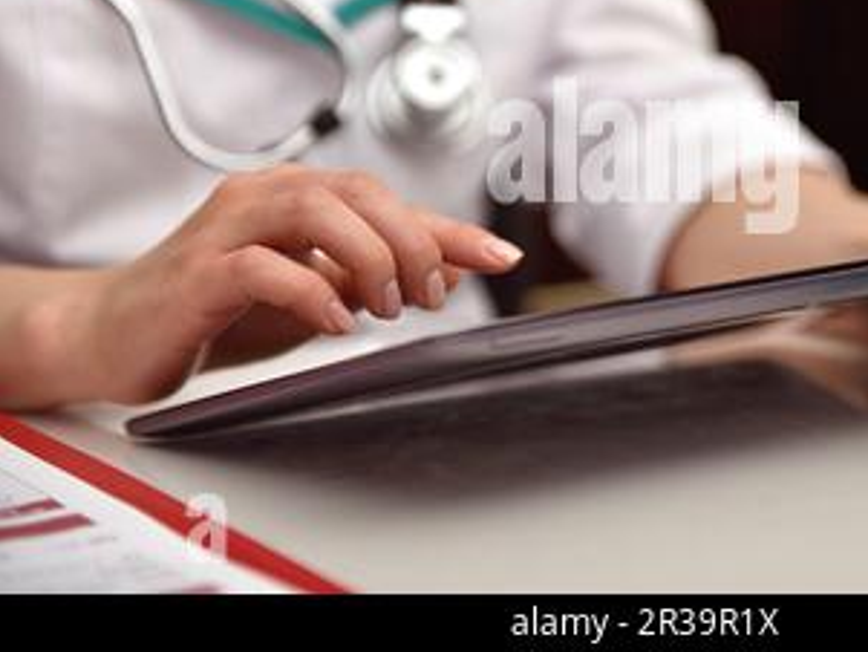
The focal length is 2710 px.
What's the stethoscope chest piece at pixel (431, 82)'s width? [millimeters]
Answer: Somewhere near 45 mm.
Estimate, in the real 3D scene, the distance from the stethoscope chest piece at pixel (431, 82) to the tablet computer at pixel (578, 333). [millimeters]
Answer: About 357 mm, straight-line.
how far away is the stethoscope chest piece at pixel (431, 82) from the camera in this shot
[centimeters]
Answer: It's 107.7 cm away.
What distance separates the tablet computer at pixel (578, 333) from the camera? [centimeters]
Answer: It's 73.6 cm away.
